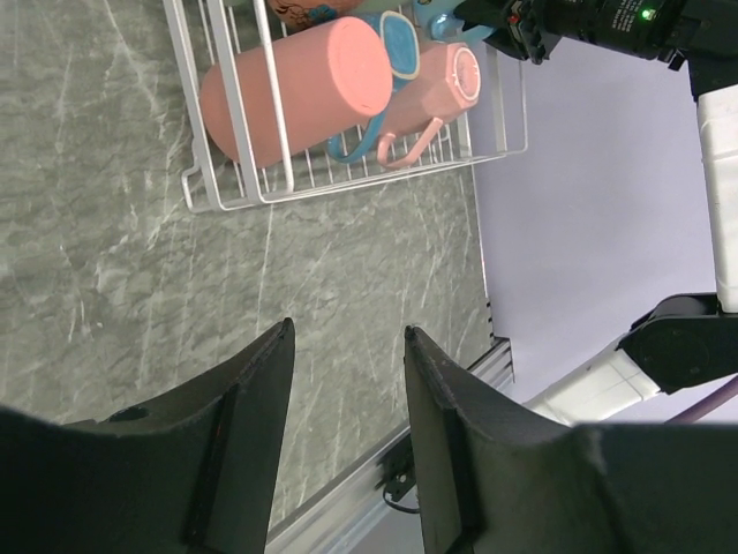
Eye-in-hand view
**Question:** I wonder which is closer to the gripper fingertips, the pale pink mug at (445, 83) or the salmon pink cup at (294, 98).
**Answer:** the salmon pink cup

